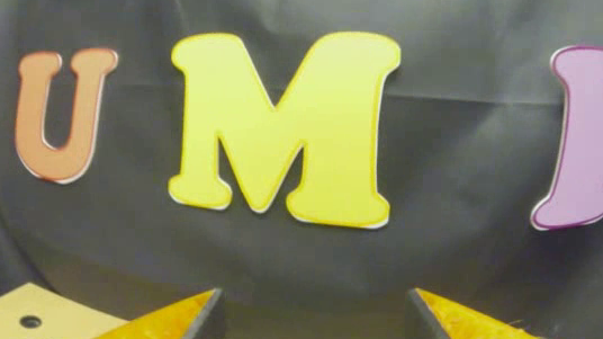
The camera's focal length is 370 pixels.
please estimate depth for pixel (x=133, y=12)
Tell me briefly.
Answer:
Roughly 54.6 cm.
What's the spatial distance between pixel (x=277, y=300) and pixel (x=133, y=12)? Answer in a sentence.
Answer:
That's roughly 61.6 cm.
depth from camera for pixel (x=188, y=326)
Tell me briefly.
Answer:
Roughly 11.5 cm.
